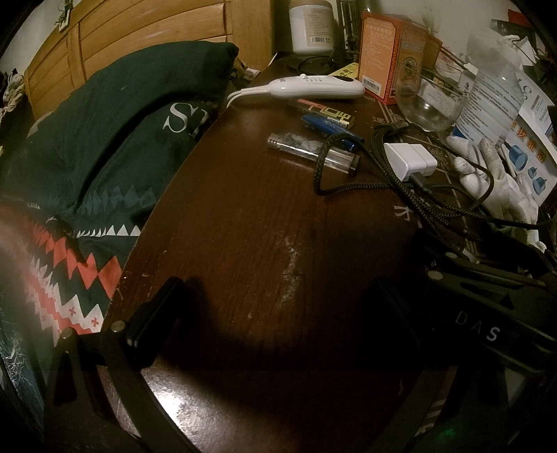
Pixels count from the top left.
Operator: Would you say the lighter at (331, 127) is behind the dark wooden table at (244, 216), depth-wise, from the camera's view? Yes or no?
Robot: Yes.
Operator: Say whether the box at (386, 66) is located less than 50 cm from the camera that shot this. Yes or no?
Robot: Yes.
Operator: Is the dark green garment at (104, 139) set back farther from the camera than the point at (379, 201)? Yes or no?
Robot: Yes.
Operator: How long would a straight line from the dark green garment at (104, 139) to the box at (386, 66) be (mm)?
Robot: Around 370 mm.
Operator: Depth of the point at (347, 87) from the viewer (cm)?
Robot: Around 22.4 cm.
